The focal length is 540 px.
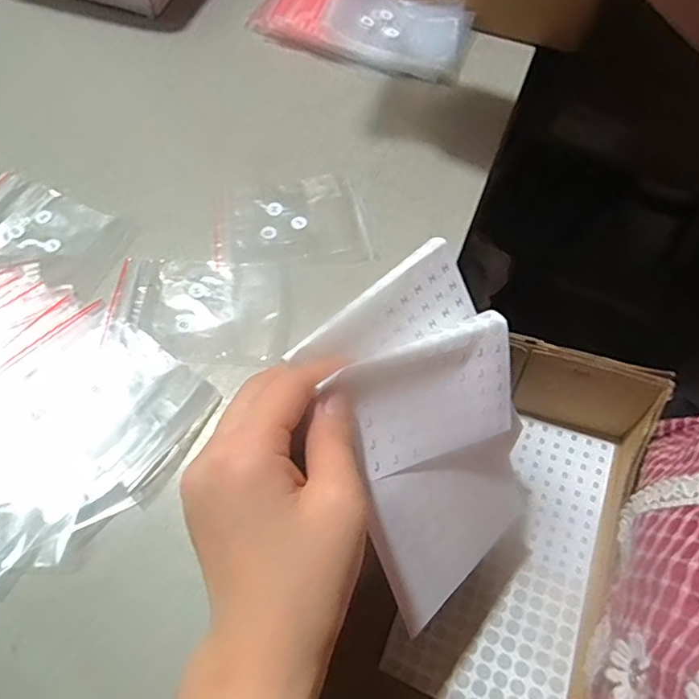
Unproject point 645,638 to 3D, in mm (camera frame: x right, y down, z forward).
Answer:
(117, 114, 213)

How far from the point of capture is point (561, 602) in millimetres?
401

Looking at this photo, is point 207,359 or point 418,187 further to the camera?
point 418,187

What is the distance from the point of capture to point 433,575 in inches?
11.97

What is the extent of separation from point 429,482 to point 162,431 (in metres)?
0.15

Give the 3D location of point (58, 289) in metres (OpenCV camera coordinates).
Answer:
(-0.175, -0.036, 0.317)

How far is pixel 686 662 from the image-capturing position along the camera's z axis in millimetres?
193

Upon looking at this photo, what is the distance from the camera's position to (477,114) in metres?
0.40

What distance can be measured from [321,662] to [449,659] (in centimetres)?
22.5

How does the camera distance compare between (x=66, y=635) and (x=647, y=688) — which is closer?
(x=647, y=688)

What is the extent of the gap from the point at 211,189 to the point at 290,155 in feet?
0.20

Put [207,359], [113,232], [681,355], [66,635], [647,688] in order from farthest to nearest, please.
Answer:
1. [681,355]
2. [113,232]
3. [207,359]
4. [66,635]
5. [647,688]

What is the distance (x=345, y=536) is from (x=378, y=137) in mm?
289

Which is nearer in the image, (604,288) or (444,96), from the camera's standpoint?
(444,96)

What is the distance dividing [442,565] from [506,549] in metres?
0.13

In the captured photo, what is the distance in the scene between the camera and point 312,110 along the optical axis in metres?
0.40

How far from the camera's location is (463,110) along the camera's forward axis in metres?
0.40

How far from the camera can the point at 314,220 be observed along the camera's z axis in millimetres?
353

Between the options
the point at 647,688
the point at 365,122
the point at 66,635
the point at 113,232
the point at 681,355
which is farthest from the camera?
the point at 681,355

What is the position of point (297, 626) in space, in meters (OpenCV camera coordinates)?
(-0.019, 0.100, 0.191)

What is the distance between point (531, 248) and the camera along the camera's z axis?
1167 millimetres

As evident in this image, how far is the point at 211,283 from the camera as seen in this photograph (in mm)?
328

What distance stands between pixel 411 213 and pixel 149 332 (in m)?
0.18
